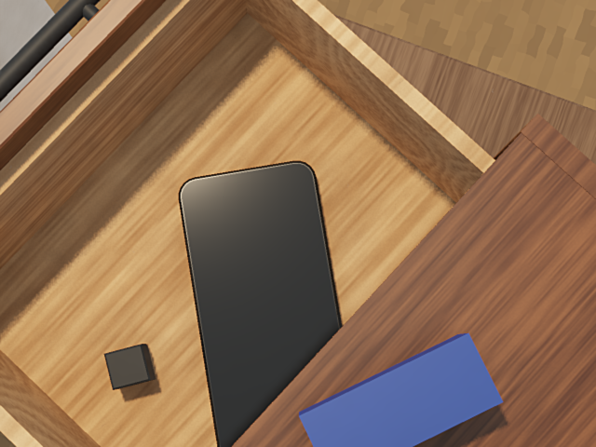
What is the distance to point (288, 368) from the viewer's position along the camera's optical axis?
0.580 metres

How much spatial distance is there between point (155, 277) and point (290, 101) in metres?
0.122

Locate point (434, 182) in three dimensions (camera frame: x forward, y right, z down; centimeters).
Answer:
(59.8, 7.5, -2.3)

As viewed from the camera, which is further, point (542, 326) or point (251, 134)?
point (251, 134)

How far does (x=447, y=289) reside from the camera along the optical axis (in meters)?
0.461

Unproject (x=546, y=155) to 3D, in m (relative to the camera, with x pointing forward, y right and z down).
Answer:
(0.468, 0.106, -0.029)

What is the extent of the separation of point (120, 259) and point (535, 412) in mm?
248

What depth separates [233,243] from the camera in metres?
0.588

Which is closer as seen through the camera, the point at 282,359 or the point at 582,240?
the point at 582,240

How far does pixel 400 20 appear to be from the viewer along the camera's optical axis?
1.645m

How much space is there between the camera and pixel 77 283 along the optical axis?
594 millimetres

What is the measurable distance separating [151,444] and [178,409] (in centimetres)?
2.3

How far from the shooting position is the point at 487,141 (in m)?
0.753

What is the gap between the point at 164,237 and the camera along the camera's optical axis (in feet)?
1.957

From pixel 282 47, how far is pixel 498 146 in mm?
210

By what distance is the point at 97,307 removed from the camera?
1.943 feet

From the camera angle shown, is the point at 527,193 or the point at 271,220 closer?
the point at 527,193
